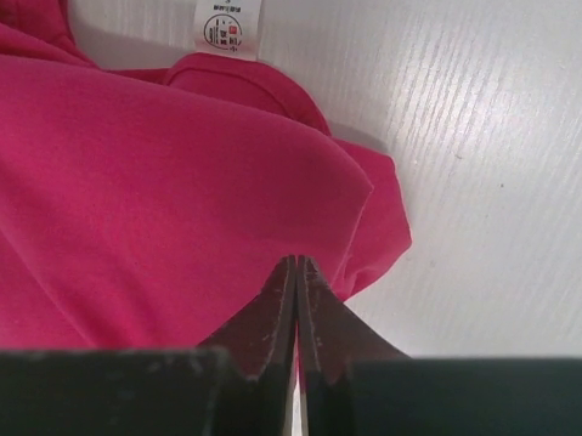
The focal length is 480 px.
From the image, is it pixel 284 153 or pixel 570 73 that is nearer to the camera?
pixel 284 153

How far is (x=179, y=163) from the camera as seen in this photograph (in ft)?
0.508

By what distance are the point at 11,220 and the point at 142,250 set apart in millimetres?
48

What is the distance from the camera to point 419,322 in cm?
23.9

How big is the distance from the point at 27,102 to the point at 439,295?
0.192 meters

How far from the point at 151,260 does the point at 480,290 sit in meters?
0.154

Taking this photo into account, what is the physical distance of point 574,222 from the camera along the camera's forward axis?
0.208 m

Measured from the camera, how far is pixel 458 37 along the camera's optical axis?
0.183m

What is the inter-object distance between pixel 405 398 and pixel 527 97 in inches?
7.49

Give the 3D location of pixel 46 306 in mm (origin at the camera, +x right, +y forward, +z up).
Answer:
(-102, 199, -37)

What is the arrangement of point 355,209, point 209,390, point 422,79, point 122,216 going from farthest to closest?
point 422,79, point 122,216, point 355,209, point 209,390

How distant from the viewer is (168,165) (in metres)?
0.156

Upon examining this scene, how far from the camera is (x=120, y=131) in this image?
0.154 m

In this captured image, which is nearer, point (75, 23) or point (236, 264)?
point (236, 264)

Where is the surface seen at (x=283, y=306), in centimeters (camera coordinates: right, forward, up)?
(-0.2, 10.1, -1.9)

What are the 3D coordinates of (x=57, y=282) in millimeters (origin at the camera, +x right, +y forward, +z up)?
(-91, 187, -25)

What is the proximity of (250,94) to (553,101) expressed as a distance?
12.2 cm

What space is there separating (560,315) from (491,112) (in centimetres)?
11.0

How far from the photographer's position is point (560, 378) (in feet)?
0.105

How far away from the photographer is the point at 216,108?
155mm

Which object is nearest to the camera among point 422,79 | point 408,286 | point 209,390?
point 209,390

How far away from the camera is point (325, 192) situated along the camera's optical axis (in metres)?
0.150
